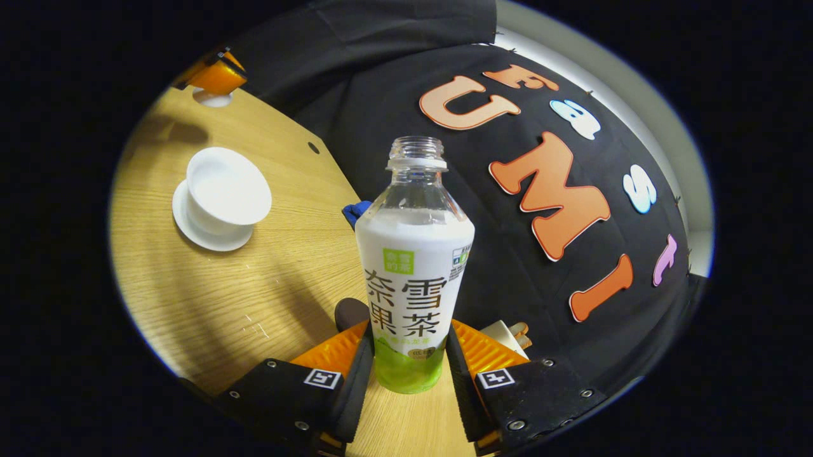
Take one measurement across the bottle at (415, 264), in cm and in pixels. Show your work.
True size ≈ 5.1 cm
Edges: (359, 251), (462, 276)
Size in pixels = √((462 − 359)² + (276 − 251)²) = 106 px
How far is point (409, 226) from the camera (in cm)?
8.2
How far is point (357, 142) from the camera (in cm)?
63.3
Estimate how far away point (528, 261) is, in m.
0.494
